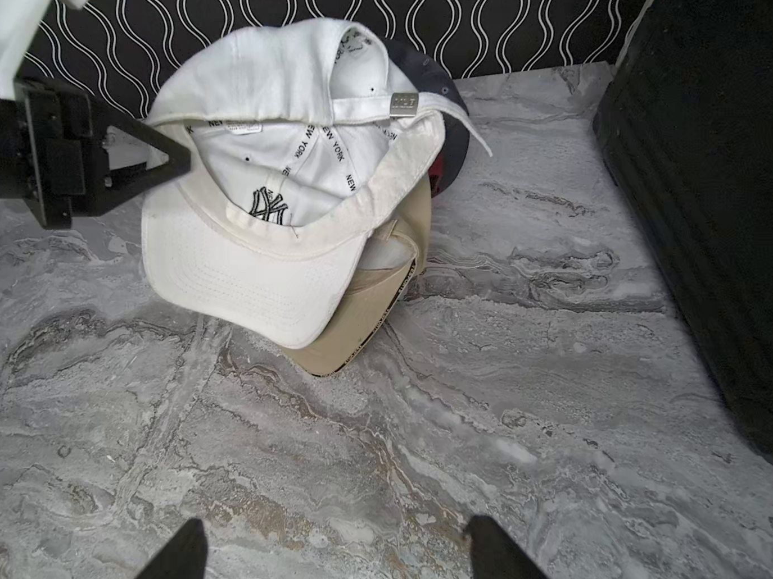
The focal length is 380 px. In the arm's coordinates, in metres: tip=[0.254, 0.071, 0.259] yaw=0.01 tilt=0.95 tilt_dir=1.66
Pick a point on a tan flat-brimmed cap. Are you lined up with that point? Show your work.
Tan flat-brimmed cap: pixel (362, 327)
Spot straight below the gripper: (375, 536)
Error right in the picture: about -0.005 m
Error up in the picture: about 0.148 m
Picture right, in the arm's axes = (cos(yaw), sin(yaw)) = (cos(0.01), sin(0.01)) = (1.000, 0.010)
Picture up, in the arm's axes = (-sin(yaw), cos(yaw)) = (-0.010, 1.000)
Move = error right * picture right + error up * picture up = -0.005 * (1.000, 0.010) + 0.148 * (-0.010, 1.000) = (-0.006, 0.148) m
New position = tip + move = (0.254, 0.071) + (-0.006, 0.148) = (0.248, 0.219) m
Length of the move = sqrt((-0.006)^2 + 0.148^2) = 0.148 m
Lined up (within 0.02 m)? 0.148 >= 0.02, so no
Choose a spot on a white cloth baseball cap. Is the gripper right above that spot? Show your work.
White cloth baseball cap: pixel (251, 270)
Spot straight below the gripper: (375, 536)
Error right in the picture: about -0.092 m
Error up in the picture: about 0.178 m
Picture right, in the arm's axes = (cos(yaw), sin(yaw)) = (cos(0.01), sin(0.01)) = (1.000, 0.010)
Picture up, in the arm's axes = (-sin(yaw), cos(yaw)) = (-0.010, 1.000)
Move = error right * picture right + error up * picture up = -0.092 * (1.000, 0.010) + 0.178 * (-0.010, 1.000) = (-0.094, 0.177) m
New position = tip + move = (0.254, 0.071) + (-0.094, 0.177) = (0.160, 0.248) m
Length of the move = sqrt((-0.094)^2 + 0.177^2) = 0.200 m
Lined up (within 0.02 m)? 0.200 >= 0.02, so no
